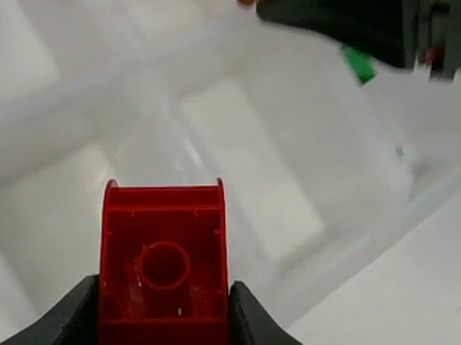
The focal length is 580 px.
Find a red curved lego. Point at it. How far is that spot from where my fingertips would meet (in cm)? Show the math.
Where the fingertips would meet: at (164, 290), depth: about 14.9 cm
Red curved lego: at (165, 270), depth: about 14.2 cm
Forward = object depth - fingertip depth = 14.2 - 14.9 = -0.7 cm
Right of the fingertips: about 0.0 cm
Down from the fingertips: about -0.6 cm
Total distance = sqrt(forward^2 + right^2 + down^2) = sqrt((-0.7)^2 + 0.0^2 + (-0.6)^2) = 0.9 cm
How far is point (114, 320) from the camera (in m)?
0.13
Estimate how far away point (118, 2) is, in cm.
31.0
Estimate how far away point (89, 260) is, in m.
0.36
